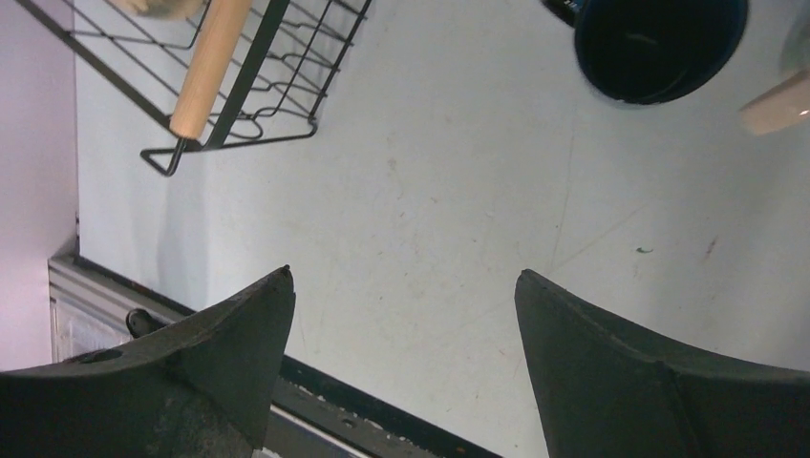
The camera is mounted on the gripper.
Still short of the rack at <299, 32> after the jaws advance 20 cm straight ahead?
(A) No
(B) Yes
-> B
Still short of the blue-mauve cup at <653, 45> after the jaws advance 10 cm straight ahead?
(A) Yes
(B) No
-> A
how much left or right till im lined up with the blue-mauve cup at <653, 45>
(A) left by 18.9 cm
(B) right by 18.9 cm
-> B
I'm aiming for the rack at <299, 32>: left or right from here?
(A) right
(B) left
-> B
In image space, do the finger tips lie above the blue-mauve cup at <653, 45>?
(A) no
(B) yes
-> A
